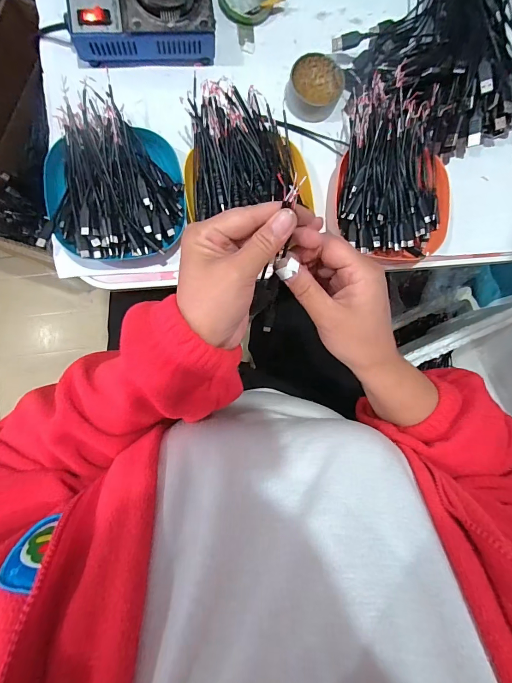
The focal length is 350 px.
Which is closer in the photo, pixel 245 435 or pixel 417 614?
pixel 417 614

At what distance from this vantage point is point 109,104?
0.350 metres

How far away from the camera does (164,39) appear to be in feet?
1.217

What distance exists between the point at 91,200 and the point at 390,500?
0.376 metres

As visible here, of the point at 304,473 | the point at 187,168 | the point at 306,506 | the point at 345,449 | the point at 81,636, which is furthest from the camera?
the point at 187,168

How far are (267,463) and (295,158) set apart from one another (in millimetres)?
323

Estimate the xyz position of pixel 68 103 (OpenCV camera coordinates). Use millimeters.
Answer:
(-186, -236, 342)

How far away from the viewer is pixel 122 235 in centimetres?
35.3

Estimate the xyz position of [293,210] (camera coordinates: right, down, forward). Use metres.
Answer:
(0.025, -0.089, 0.236)

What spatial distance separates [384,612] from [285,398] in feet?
0.721

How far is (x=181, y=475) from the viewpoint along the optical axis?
233 mm

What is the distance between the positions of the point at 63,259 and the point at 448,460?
16.70 inches

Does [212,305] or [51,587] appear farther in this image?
[212,305]

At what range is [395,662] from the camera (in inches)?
6.18

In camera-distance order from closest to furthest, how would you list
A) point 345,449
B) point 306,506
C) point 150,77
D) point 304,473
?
point 306,506
point 304,473
point 345,449
point 150,77

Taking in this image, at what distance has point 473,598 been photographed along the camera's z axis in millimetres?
180

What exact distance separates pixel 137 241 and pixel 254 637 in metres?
0.332

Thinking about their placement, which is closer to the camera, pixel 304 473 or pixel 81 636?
pixel 81 636

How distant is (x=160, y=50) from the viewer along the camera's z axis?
38.1 cm

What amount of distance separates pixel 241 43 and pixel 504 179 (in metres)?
0.371

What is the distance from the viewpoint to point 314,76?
0.406 meters

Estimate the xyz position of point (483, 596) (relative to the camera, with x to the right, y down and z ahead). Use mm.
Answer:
(118, 132, 179)

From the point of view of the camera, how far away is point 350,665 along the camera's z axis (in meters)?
0.156
